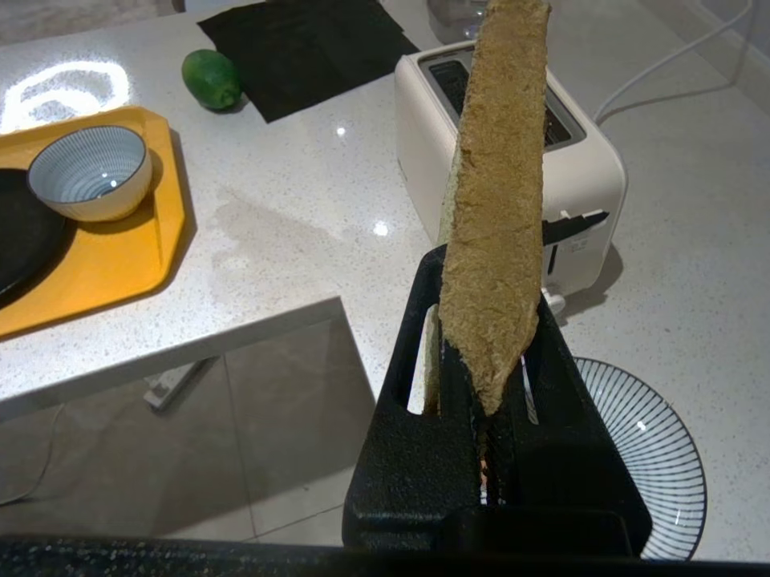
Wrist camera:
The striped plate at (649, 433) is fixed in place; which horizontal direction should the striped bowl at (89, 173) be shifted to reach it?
right

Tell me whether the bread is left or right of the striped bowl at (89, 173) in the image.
right

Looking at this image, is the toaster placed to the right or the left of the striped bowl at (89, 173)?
right

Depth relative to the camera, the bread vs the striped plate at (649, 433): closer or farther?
closer

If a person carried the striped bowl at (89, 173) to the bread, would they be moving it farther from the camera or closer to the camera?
closer

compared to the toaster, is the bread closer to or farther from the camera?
closer

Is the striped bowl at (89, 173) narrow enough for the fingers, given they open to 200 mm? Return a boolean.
true

